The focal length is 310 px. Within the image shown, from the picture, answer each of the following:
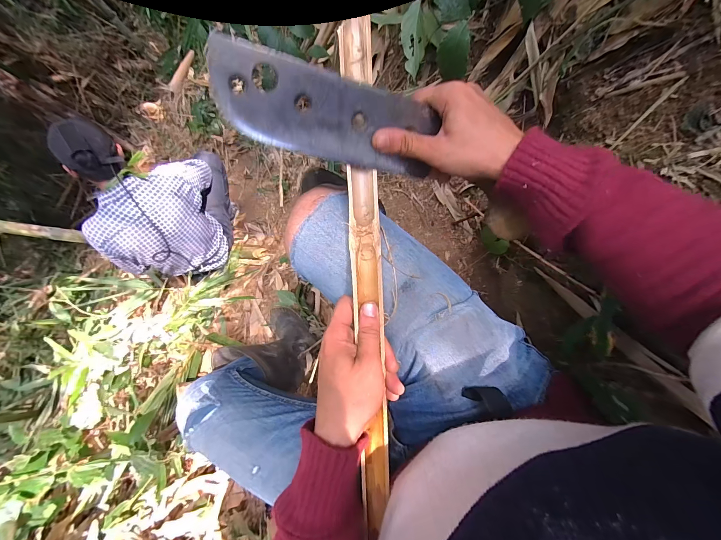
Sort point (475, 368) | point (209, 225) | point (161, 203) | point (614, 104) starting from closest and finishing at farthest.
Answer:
point (475, 368) < point (614, 104) < point (161, 203) < point (209, 225)

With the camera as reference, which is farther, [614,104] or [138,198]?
[138,198]

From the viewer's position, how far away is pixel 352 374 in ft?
0.889

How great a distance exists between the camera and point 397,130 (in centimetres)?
28.6

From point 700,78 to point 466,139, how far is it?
318mm

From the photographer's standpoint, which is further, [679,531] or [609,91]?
[609,91]

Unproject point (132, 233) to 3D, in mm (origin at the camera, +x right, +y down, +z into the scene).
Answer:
(-833, -133, 1121)

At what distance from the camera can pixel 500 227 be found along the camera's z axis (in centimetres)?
36.9

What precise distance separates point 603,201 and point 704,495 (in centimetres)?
18.9

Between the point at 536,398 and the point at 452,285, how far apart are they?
16.1cm

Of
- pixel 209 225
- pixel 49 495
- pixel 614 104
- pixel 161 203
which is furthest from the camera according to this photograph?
pixel 209 225

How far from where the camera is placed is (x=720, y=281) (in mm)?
217

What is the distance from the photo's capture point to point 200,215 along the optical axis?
1291 millimetres

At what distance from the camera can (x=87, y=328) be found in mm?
1480

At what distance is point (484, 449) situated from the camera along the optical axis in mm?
248

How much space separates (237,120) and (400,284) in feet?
0.697

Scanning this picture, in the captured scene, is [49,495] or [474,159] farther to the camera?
[49,495]

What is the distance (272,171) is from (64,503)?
1427 millimetres

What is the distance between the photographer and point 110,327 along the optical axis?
1526mm

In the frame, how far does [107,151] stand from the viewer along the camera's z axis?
3.296 feet

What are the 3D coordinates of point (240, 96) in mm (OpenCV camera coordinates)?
(-98, -143, 252)

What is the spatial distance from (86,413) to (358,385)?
1585 millimetres

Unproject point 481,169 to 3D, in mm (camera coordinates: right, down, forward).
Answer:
(110, -91, 279)
